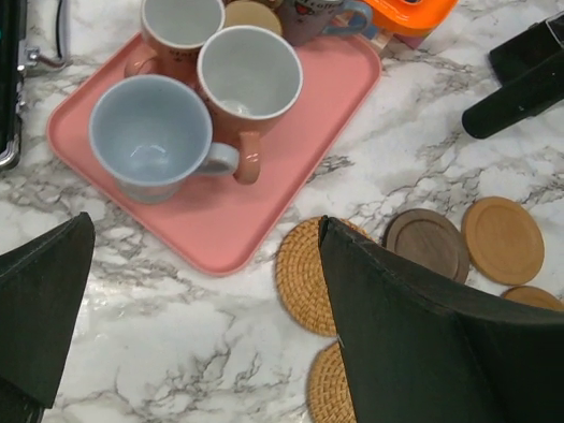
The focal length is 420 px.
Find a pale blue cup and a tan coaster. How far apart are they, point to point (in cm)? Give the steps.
Pale blue cup: at (149, 124), depth ~ 34.7 cm
Tan coaster: at (302, 290), depth ~ 37.3 cm
Difference in the image plane ~ 19.5 cm
Depth difference = 37.3 - 34.7 = 2.6 cm
Total distance = sqrt(difference in the image plane**2 + depth difference**2) = sqrt(19.5**2 + 2.6**2) = 19.7 cm
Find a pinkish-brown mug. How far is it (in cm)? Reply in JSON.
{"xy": [183, 11], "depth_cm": 36.7}
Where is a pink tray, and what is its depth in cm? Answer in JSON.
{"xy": [216, 222], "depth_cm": 38.2}
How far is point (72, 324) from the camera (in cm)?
13.0
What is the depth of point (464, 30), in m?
0.51
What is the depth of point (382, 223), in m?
0.41
